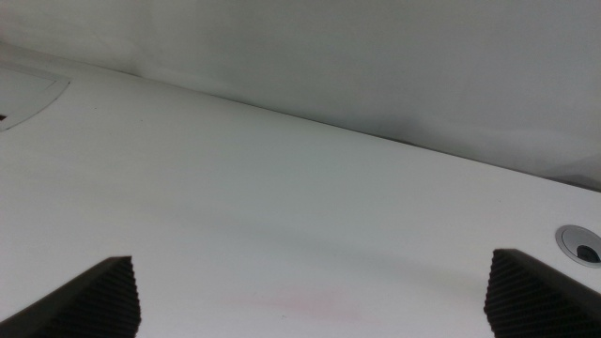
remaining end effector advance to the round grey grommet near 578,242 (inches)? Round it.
The gripper's remaining advance to be level with the round grey grommet near 578,242 is 12 inches.
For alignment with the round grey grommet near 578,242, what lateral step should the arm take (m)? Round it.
The lateral move that lines the hand up with the round grey grommet near 578,242 is 0.28 meters right.
